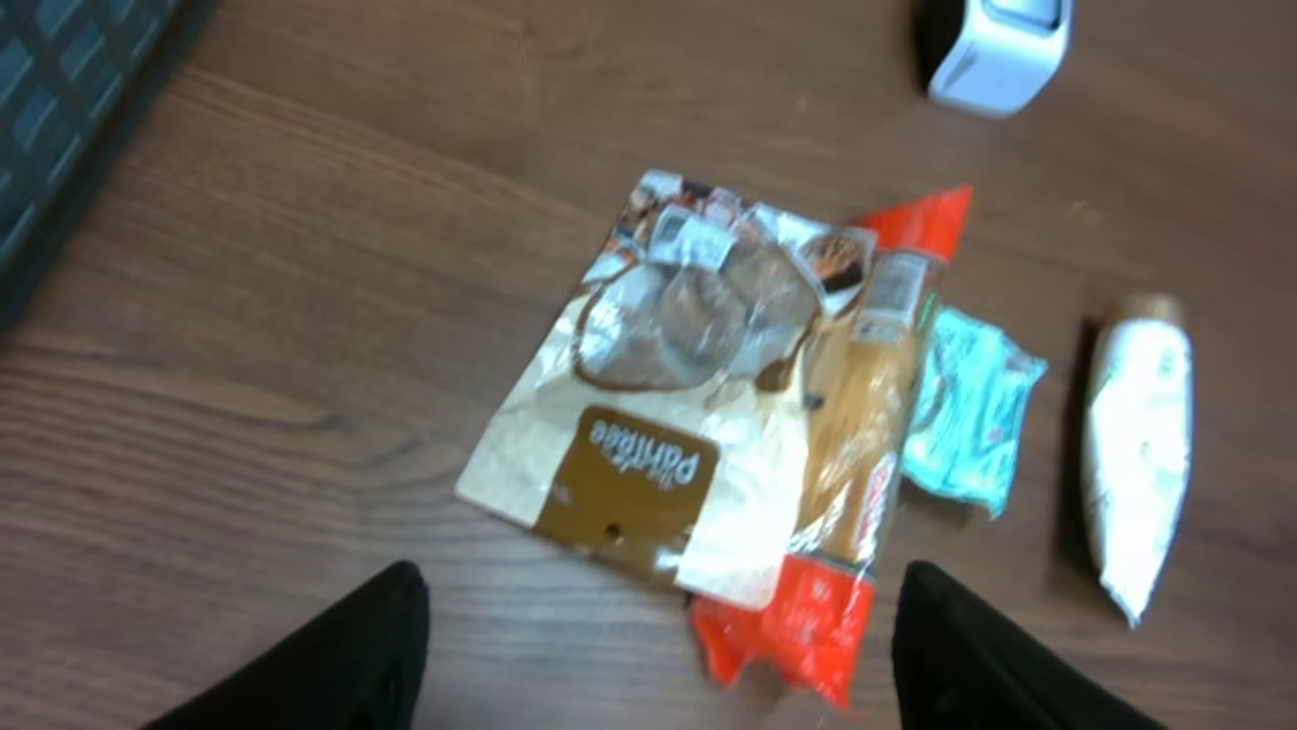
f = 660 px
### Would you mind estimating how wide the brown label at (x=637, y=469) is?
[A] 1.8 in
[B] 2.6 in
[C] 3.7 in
[B] 2.6 in

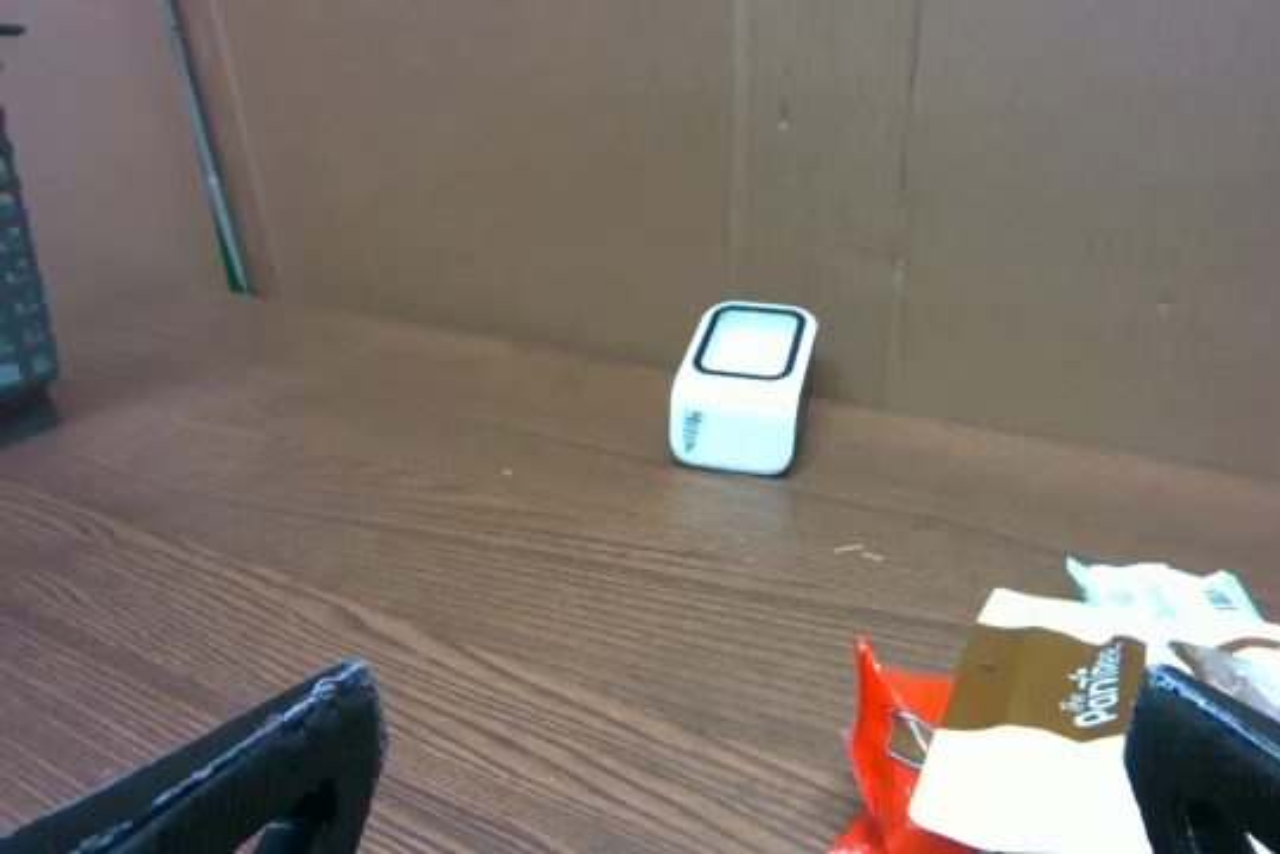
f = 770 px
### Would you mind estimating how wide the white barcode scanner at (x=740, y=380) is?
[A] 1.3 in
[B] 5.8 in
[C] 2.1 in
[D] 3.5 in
[D] 3.5 in

